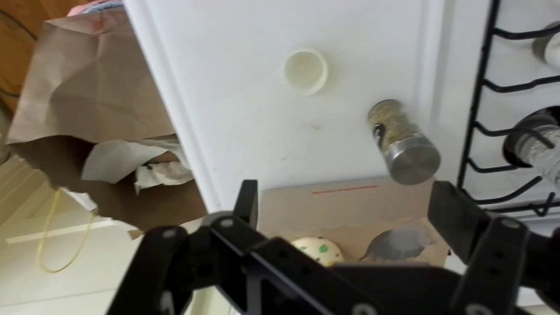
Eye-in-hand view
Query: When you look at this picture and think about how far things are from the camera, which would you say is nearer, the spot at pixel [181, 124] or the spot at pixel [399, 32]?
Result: spot at pixel [399, 32]
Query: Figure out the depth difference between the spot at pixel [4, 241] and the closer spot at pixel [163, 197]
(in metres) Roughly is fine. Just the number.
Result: 0.45
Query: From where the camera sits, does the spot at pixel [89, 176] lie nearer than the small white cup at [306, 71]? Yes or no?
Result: No
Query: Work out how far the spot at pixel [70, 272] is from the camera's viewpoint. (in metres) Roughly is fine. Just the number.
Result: 0.95
